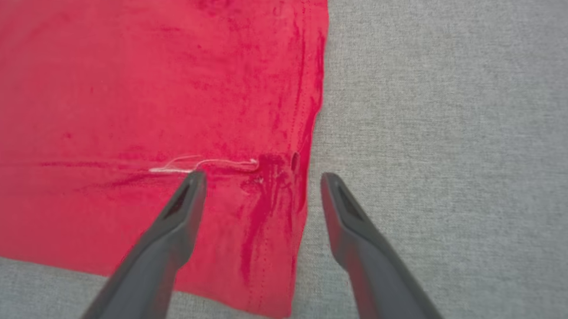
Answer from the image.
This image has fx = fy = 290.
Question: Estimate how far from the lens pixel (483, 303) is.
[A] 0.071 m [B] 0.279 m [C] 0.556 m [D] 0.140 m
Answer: [D] 0.140 m

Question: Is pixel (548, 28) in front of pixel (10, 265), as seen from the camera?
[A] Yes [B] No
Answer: [B] No

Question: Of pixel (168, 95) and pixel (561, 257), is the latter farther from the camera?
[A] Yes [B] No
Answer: [B] No

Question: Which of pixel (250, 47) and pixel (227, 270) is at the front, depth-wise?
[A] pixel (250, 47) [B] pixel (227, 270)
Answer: [B] pixel (227, 270)

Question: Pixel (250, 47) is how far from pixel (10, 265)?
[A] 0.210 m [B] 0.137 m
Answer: [A] 0.210 m

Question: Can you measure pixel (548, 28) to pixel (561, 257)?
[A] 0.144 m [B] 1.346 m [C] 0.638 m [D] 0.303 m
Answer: [A] 0.144 m

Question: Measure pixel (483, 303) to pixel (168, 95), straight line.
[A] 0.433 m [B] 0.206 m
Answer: [B] 0.206 m

